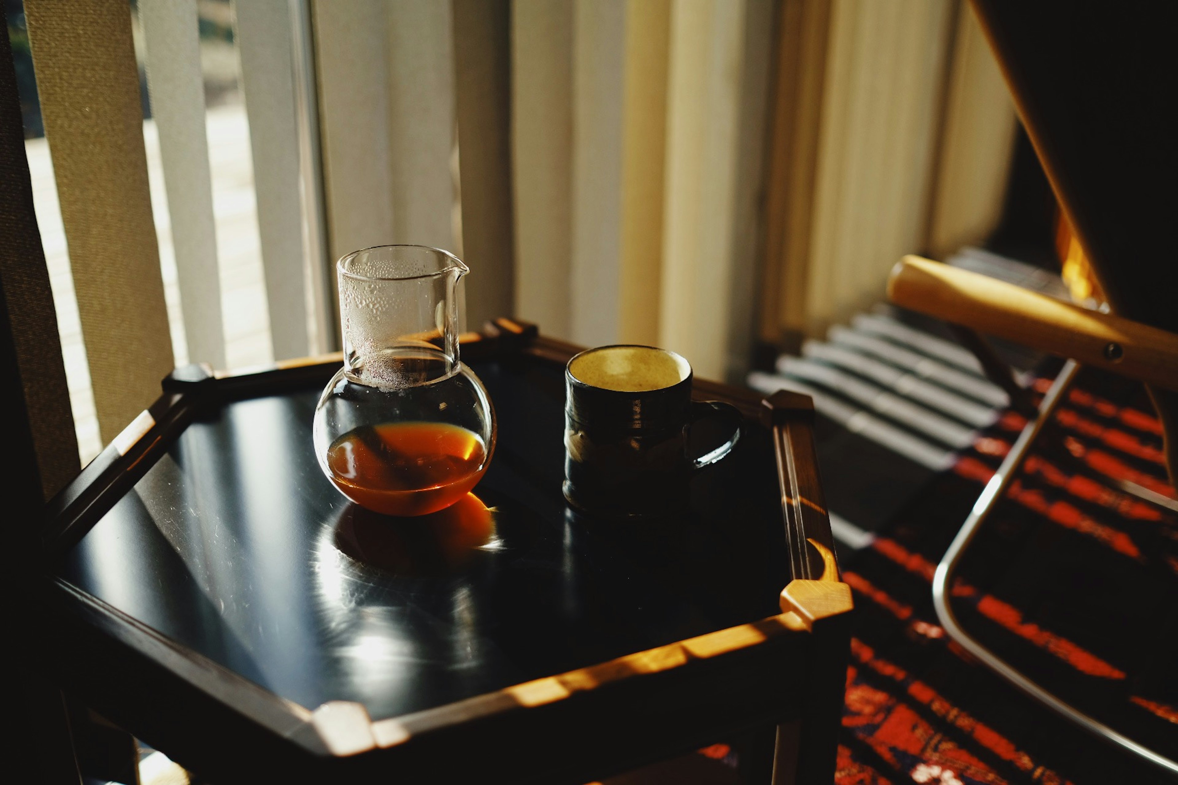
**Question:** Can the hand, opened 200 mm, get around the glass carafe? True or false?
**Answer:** True.

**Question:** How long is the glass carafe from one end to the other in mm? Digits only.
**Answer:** 146

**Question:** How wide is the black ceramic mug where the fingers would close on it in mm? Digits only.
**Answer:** 94

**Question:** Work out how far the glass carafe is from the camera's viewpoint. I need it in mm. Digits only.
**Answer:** 746

